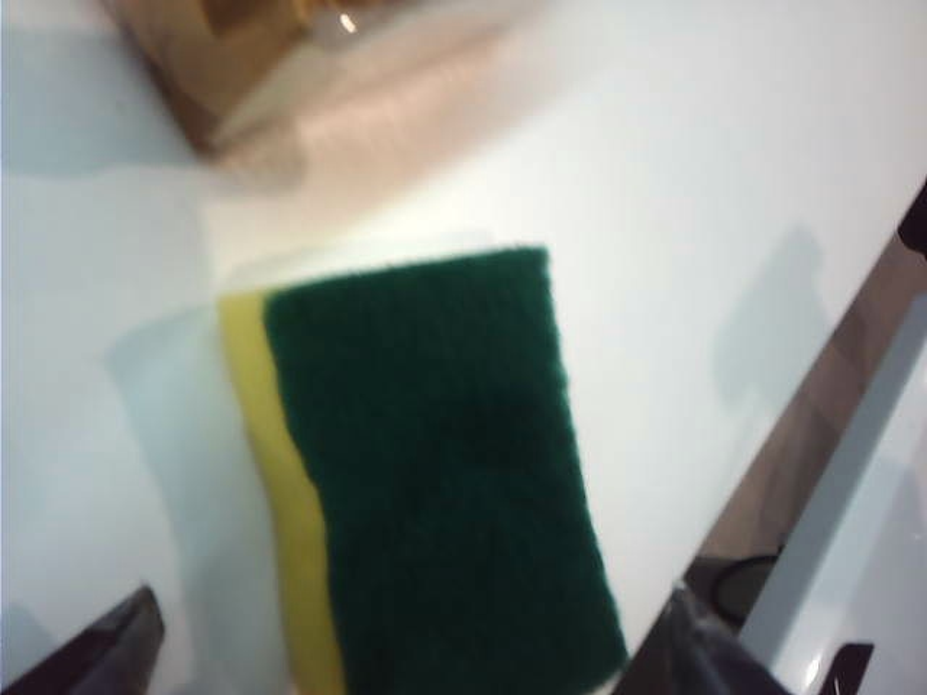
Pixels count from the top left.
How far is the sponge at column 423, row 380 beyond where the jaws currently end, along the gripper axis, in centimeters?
~4.4 centimeters
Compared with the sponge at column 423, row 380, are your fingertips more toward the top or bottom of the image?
bottom
